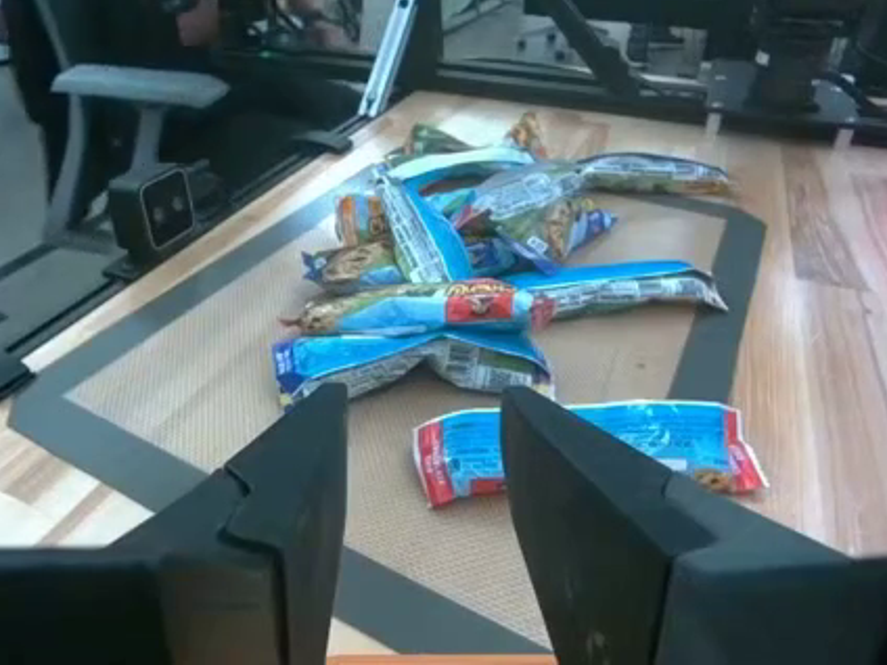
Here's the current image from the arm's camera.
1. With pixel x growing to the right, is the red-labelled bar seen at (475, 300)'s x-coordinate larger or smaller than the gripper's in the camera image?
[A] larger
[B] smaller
[A]
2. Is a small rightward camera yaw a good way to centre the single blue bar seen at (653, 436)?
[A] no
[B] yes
[B]
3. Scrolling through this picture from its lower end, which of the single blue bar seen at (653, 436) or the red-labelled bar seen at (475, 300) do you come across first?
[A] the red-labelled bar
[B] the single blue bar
[B]
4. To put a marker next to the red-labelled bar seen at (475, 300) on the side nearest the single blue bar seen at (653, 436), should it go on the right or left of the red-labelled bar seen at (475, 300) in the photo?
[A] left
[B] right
[B]
